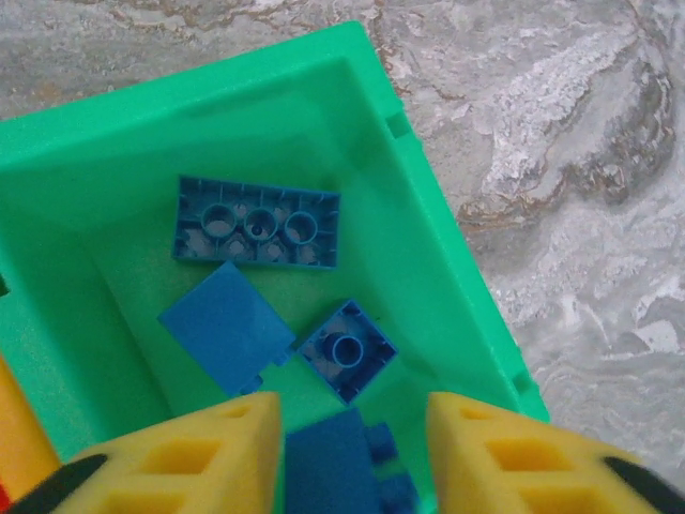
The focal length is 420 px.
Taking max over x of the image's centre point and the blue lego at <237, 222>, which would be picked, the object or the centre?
the centre
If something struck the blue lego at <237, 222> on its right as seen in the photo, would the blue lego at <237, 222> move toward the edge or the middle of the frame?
the edge
